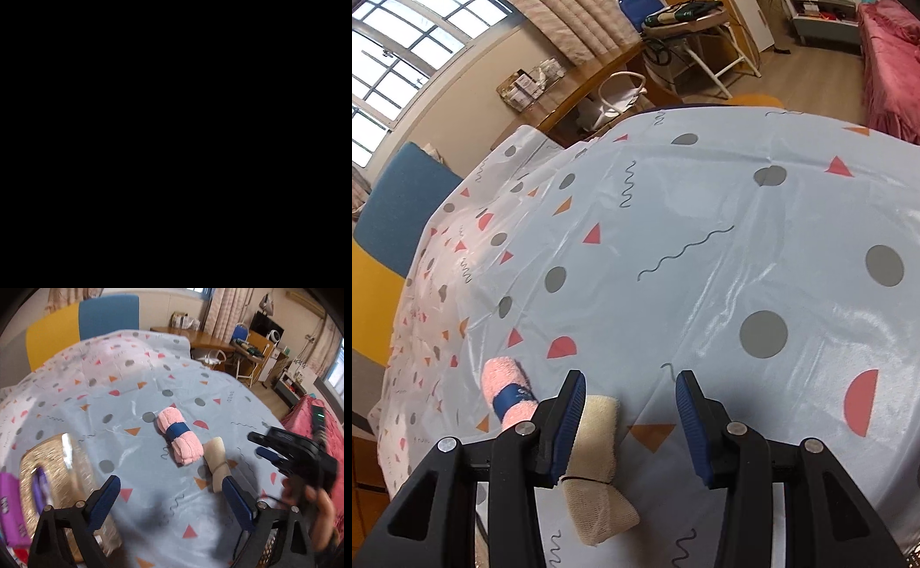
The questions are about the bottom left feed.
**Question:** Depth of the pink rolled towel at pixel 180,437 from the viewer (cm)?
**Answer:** The estimated depth of the pink rolled towel at pixel 180,437 from the camera is 24.9 centimeters.

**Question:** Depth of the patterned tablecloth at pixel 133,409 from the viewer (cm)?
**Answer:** The estimated depth of the patterned tablecloth at pixel 133,409 from the camera is 31.1 centimeters.

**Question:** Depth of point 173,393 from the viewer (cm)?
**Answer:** The estimated depth of point 173,393 from the camera is 36.4 centimeters.

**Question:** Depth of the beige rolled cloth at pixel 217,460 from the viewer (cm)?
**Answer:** The estimated depth of the beige rolled cloth at pixel 217,460 from the camera is 22.7 centimeters.

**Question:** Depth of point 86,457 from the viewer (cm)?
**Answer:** The estimated depth of point 86,457 from the camera is 19.9 centimeters.

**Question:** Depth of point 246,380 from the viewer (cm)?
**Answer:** The estimated depth of point 246,380 from the camera is 156.2 centimeters.

